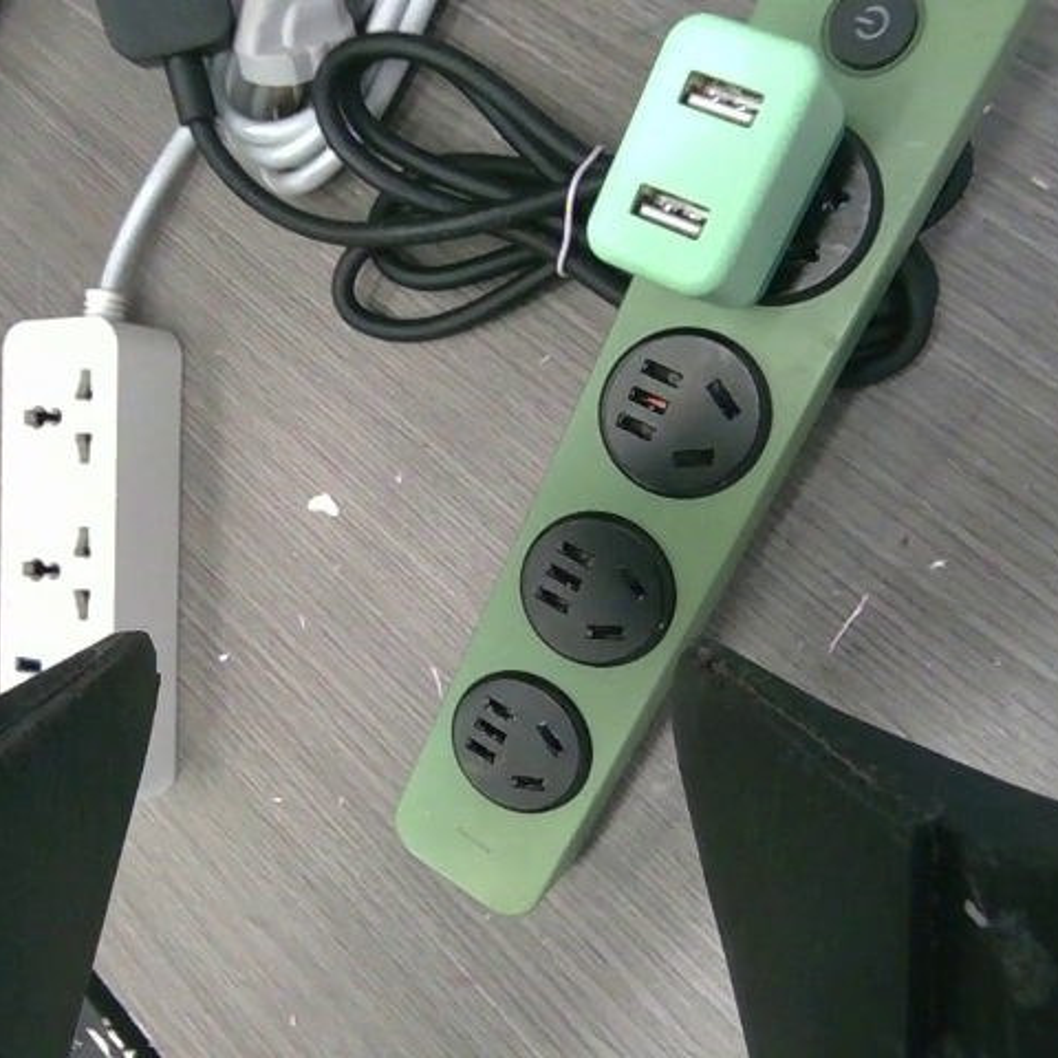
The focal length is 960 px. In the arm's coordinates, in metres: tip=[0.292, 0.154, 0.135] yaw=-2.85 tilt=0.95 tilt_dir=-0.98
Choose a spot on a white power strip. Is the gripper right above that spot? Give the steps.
White power strip: pixel (89, 369)
Going straight down, the gripper lands at: (543, 622)
Error right in the picture ~ -0.149 m
Error up in the picture ~ 0.074 m
Picture right, in the arm's axes = (cos(yaw), sin(yaw)) = (cos(-2.85), sin(-2.85)) = (-0.958, -0.287)
Picture up, in the arm's axes = (-sin(yaw), cos(yaw)) = (0.287, -0.958)
Move = error right * picture right + error up * picture up = -0.149 * (-0.958, -0.287) + 0.074 * (0.287, -0.958) = (0.164, -0.028) m
Goal = tip + move = (0.292, 0.154) + (0.164, -0.028) = (0.456, 0.126) m
Distance to move = sqrt(0.164**2 + (-0.028)**2) = 0.166 m
Lined up (within 0.02 m)? 0.166 >= 0.02, so no
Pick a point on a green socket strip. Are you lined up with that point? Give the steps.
Green socket strip: pixel (633, 534)
Going straight down, the gripper lands at: (543, 622)
Error right in the picture ~ 0.022 m
Error up in the picture ~ 0.021 m
Picture right, in the arm's axes = (cos(yaw), sin(yaw)) = (cos(-2.85), sin(-2.85)) = (-0.958, -0.287)
Picture up, in the arm's axes = (-sin(yaw), cos(yaw)) = (0.287, -0.958)
Move = error right * picture right + error up * picture up = 0.022 * (-0.958, -0.287) + 0.021 * (0.287, -0.958) = (-0.015, -0.026) m
Goal = tip + move = (0.292, 0.154) + (-0.015, -0.026) = (0.277, 0.128) m
Distance to move = sqrt((-0.015)**2 + (-0.026)**2) = 0.030 m
Lined up (within 0.02 m)? 0.030 >= 0.02, so no
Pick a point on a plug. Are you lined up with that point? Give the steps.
Plug: pixel (737, 120)
Going straight down, the gripper lands at: (543, 622)
Error right in the picture ~ 0.049 m
Error up in the picture ~ 0.083 m
Picture right, in the arm's axes = (cos(yaw), sin(yaw)) = (cos(-2.85), sin(-2.85)) = (-0.958, -0.287)
Picture up, in the arm's axes = (-sin(yaw), cos(yaw)) = (0.287, -0.958)
Move = error right * picture right + error up * picture up = 0.049 * (-0.958, -0.287) + 0.083 * (0.287, -0.958) = (-0.023, -0.094) m
Goal = tip + move = (0.292, 0.154) + (-0.023, -0.094) = (0.269, 0.060) m
Distance to move = sqrt((-0.023)**2 + (-0.094)**2) = 0.097 m
Lined up (within 0.02 m)? 0.097 >= 0.02, so no
